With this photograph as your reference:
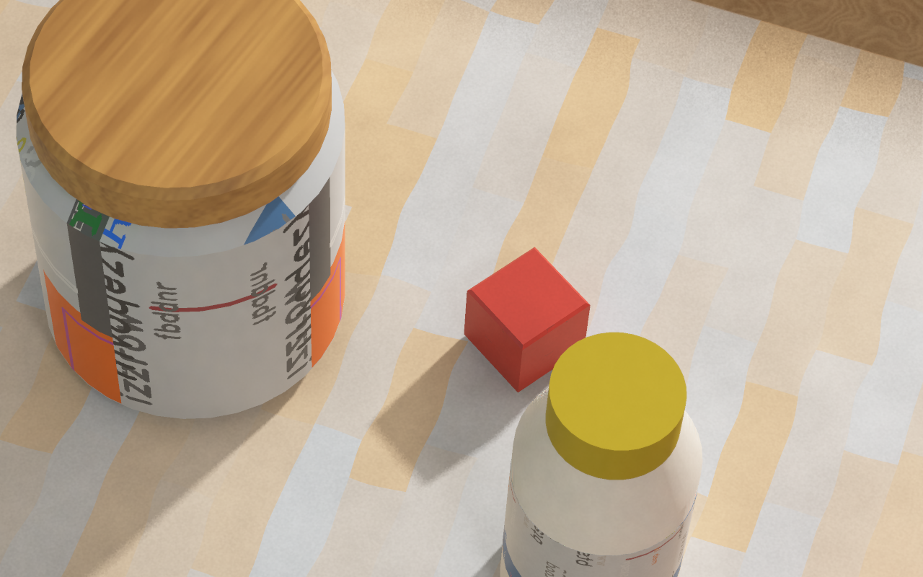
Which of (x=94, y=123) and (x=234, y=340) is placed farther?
(x=234, y=340)

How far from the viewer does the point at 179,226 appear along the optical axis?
0.610 meters

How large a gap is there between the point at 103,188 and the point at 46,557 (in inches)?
4.20

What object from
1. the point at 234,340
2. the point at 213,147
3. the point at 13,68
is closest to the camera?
the point at 213,147

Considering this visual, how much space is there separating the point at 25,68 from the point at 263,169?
0.062m

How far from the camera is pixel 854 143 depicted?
2.418 feet

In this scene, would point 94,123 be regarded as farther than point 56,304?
No

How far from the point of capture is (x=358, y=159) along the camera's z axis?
728mm

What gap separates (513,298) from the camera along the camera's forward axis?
26.74 inches

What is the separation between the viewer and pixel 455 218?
28.30 inches

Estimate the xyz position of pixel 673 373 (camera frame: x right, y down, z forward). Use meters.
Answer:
(0.046, 0.019, 0.591)

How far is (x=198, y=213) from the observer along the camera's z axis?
1.991 feet

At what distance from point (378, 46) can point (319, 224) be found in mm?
125

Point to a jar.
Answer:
(185, 197)

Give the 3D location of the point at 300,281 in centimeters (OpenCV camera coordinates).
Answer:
(-3.8, -0.2, 64.6)

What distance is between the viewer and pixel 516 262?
2.248 feet

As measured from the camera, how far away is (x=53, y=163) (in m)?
0.611

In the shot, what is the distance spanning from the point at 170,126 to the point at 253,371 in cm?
8.0
